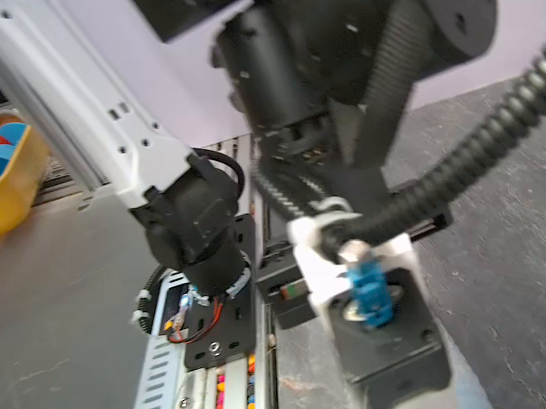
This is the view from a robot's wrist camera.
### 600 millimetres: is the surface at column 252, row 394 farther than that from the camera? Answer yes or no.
no

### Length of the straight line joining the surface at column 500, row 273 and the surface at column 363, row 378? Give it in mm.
318 millimetres

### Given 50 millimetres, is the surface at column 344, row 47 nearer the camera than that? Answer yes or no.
no

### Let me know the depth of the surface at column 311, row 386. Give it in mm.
349 millimetres

